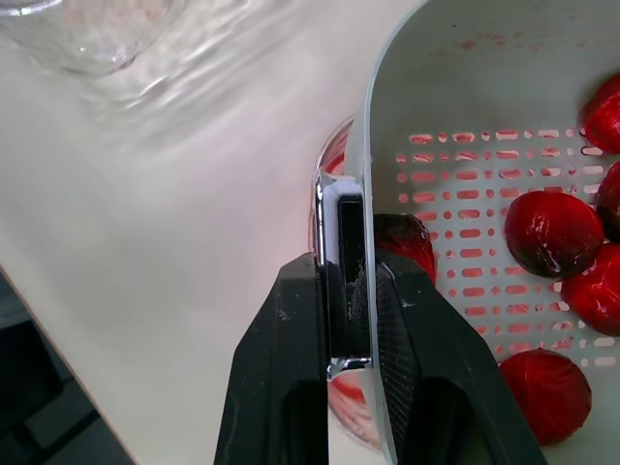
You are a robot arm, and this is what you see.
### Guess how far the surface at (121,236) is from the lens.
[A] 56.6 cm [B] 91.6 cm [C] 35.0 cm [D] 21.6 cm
[D] 21.6 cm

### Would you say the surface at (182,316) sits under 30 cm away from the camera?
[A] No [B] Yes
[B] Yes

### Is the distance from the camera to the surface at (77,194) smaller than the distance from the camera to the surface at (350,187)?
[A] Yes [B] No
[B] No

